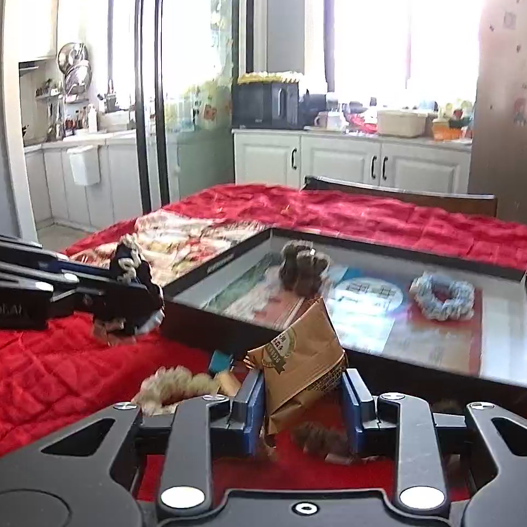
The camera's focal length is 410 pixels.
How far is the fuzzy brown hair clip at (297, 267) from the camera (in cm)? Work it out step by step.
Actual size ≈ 4.6 cm
Opposite edges: (282, 263), (323, 276)
Size in the image = sqrt((323 - 282)^2 + (276 - 263)^2) = 43 px
Depth = focal length * actual size / size in the image = 410 * 4.6 / 43 = 43.9 cm
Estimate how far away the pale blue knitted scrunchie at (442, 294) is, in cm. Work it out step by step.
Actual size ≈ 6.7 cm
Opposite edges: (408, 293), (474, 304)
Size in the image = sqrt((474 - 408)^2 + (304 - 293)^2) = 67 px
Depth = focal length * actual size / size in the image = 410 * 6.7 / 67 = 41.0 cm
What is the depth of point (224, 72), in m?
2.256
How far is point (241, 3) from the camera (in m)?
2.164
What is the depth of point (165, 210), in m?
0.717
